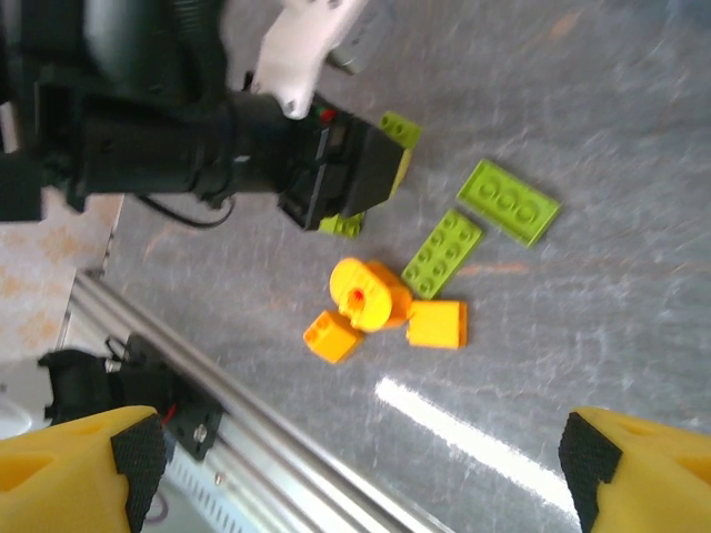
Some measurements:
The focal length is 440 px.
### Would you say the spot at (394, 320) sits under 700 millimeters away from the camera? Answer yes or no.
yes

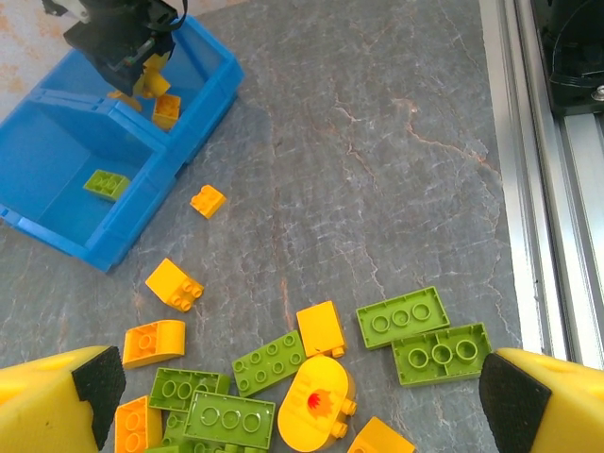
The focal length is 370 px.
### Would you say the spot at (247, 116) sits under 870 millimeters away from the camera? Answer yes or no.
yes

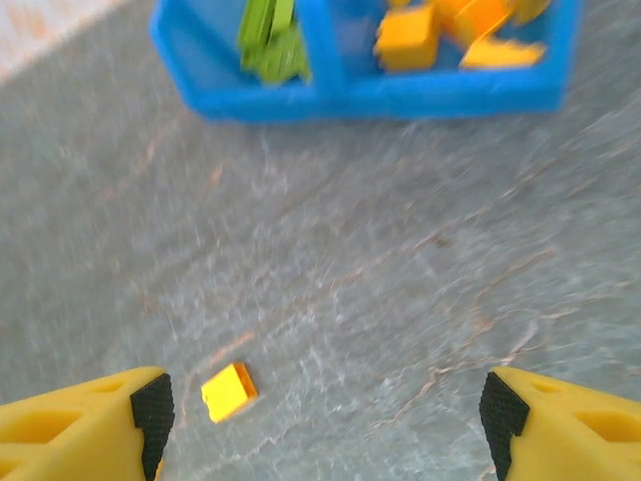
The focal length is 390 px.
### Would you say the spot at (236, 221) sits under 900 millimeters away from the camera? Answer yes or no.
yes

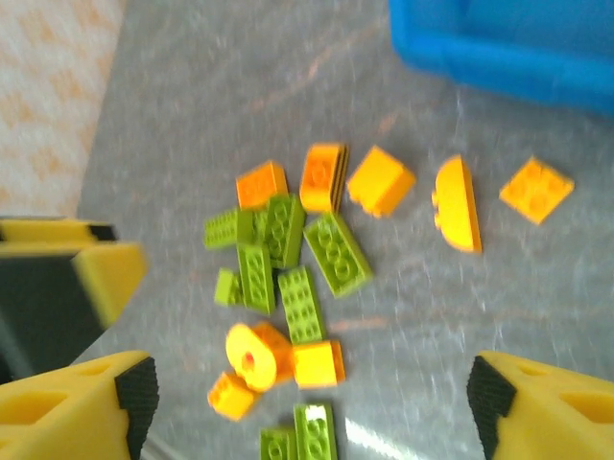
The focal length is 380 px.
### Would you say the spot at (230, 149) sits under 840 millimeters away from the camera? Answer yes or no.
yes

